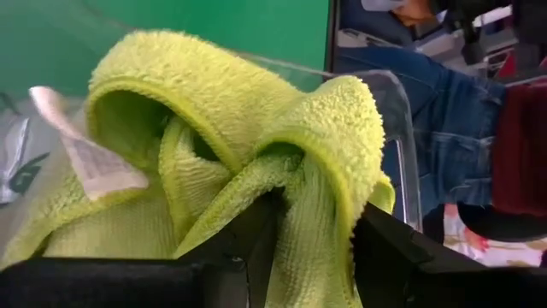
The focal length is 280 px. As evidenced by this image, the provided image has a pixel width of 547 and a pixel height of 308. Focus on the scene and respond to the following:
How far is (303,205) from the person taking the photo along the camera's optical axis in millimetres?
86

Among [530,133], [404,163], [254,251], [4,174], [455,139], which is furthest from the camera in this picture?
[455,139]

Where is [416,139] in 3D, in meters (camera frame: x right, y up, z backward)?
(0.330, 0.042, -0.645)

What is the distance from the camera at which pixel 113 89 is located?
0.283ft

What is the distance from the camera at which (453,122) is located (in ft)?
1.887

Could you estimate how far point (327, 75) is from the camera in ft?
1.045

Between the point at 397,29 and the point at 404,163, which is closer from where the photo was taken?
the point at 404,163

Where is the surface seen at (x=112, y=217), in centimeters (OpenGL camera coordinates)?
(-6.0, -2.2, -10.0)

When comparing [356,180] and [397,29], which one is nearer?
[356,180]

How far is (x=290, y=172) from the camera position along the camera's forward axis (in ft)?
0.294

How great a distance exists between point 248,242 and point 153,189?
58mm

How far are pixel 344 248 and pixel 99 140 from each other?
91 mm

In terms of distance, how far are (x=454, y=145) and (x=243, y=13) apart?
0.527 meters

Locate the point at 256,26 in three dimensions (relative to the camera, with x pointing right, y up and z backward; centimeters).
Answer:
(-1.8, 12.3, -26.0)

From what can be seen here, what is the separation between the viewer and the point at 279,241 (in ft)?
0.299

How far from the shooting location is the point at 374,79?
217mm

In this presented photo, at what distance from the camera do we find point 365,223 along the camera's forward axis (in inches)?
3.09

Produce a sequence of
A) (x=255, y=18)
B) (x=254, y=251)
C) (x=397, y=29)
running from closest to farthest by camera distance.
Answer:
(x=254, y=251)
(x=255, y=18)
(x=397, y=29)

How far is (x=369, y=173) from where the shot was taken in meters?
0.081

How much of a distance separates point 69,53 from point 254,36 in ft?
0.483

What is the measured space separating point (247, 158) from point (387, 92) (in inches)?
6.61

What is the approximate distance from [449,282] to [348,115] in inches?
2.12
